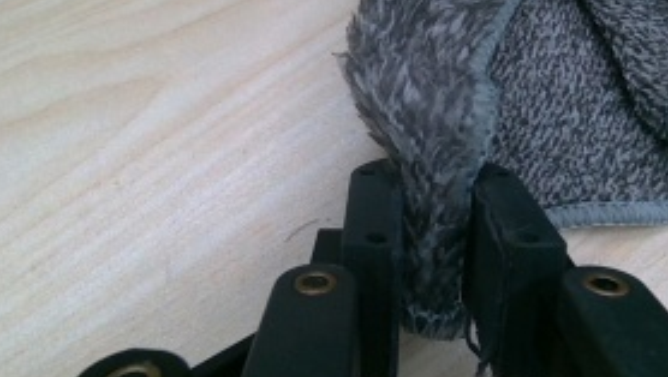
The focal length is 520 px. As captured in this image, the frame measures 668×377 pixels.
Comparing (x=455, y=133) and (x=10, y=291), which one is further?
(x=10, y=291)

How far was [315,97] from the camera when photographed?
5.63 inches

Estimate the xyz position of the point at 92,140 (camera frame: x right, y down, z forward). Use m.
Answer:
(-0.063, -0.013, 0.143)

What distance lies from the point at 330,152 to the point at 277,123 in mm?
17

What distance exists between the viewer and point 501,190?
0.087 meters

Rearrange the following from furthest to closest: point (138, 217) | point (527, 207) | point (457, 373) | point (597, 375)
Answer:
point (138, 217) > point (457, 373) > point (527, 207) > point (597, 375)

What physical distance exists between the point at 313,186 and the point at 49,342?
0.226 ft

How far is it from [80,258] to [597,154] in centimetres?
13.0

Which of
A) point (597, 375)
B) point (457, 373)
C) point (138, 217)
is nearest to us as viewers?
point (597, 375)

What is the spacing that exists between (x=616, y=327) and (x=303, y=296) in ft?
0.127

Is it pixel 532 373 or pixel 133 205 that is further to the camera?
pixel 133 205

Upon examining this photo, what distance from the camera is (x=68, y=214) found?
0.445 feet

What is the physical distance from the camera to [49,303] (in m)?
0.127

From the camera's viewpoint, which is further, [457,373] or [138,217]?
[138,217]

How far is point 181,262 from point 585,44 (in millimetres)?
120

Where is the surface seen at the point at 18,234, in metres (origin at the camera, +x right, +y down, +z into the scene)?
(-0.077, 0.011, 0.135)

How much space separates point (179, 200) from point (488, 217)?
83mm

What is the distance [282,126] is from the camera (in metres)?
0.140

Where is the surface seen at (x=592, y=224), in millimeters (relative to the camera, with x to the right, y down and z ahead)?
(63, 9, 121)

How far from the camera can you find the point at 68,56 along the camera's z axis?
15.5cm

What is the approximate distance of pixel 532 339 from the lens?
75 mm

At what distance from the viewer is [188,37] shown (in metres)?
0.154

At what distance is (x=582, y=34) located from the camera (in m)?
0.138
